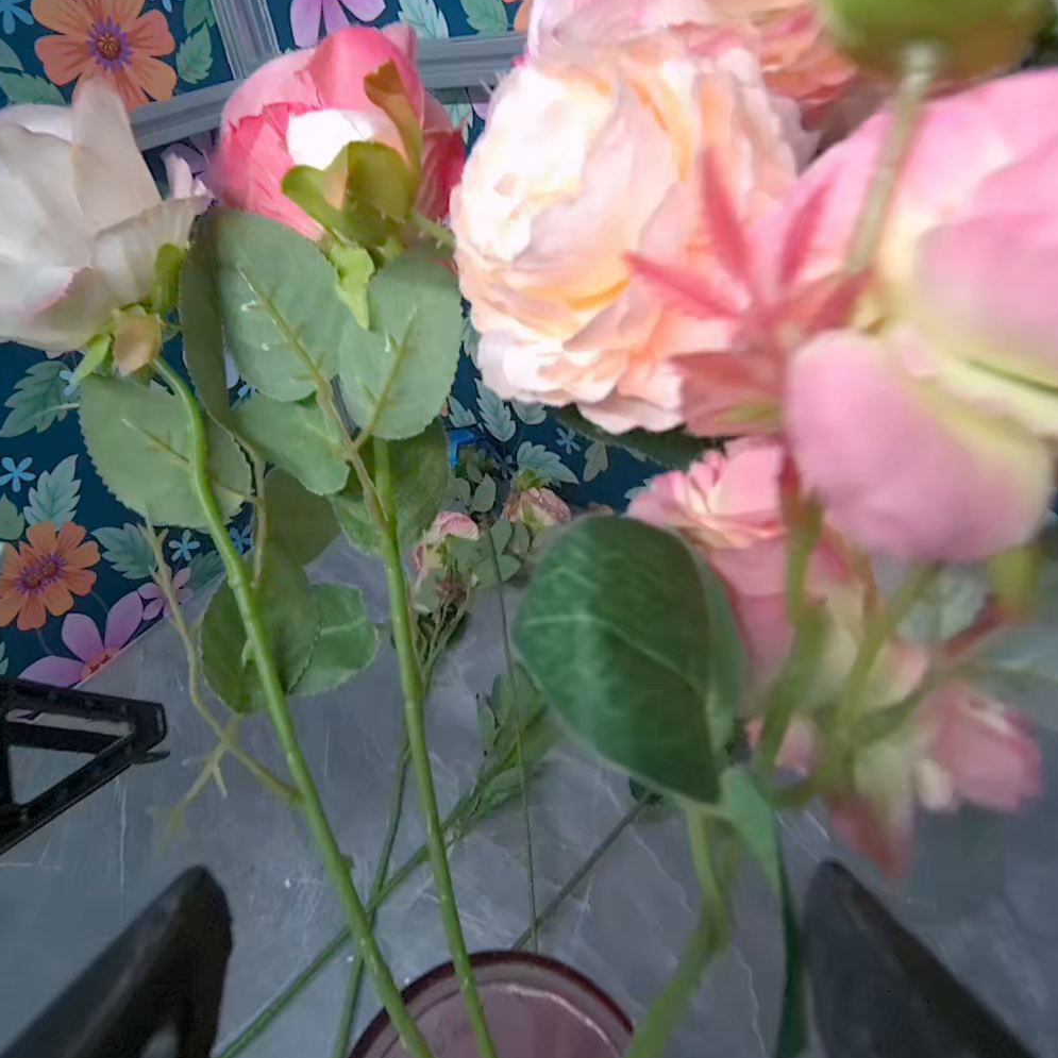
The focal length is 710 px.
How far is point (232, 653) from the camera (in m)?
0.200
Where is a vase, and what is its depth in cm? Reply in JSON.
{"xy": [561, 1028], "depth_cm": 21.4}
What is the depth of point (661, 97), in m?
0.123
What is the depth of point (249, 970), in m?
0.445
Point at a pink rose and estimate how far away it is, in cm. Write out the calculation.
Position in the image: (300, 111)
Edges: (217, 151), (448, 115)
Apparent span = √((448 - 217)² + (151 - 115)²) = 234 px
Actual span ≈ 6.8 cm
Depth = focal length · actual span / apparent span = 710 · 6.8 / 234 = 20.6 cm
